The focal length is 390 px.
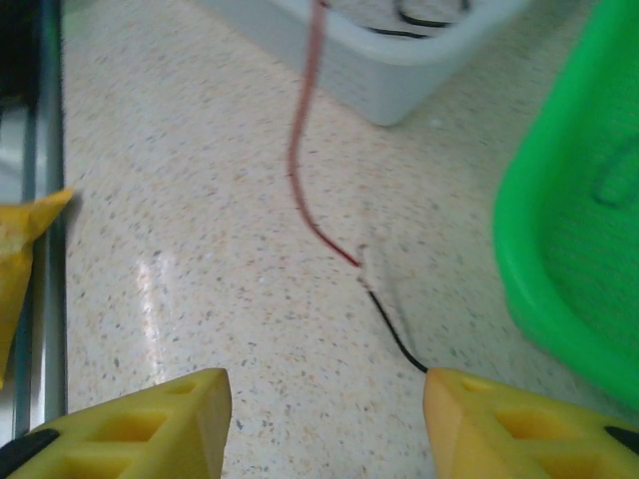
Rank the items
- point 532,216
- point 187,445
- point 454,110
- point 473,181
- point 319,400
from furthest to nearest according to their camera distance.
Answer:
1. point 454,110
2. point 473,181
3. point 319,400
4. point 532,216
5. point 187,445

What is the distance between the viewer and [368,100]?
0.852 feet

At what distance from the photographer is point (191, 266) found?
260 mm

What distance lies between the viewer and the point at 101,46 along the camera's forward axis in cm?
35.0

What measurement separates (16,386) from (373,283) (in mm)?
228

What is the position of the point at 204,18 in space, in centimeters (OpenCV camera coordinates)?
(-10.7, -20.7, 35.6)

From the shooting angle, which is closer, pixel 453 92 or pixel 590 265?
pixel 590 265

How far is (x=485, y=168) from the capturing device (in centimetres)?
27.8

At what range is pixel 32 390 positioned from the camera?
235mm

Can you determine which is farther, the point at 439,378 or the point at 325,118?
the point at 325,118

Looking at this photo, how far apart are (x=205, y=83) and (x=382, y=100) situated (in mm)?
160

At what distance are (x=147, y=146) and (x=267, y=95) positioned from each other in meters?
0.102

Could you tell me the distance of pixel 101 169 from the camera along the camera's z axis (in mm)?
295

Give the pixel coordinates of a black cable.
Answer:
[394,334]

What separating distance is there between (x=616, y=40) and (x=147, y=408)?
0.261m

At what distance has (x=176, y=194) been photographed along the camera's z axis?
283 mm

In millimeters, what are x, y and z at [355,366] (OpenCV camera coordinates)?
(21, 72, 229)

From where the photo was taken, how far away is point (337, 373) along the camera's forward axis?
0.228 m
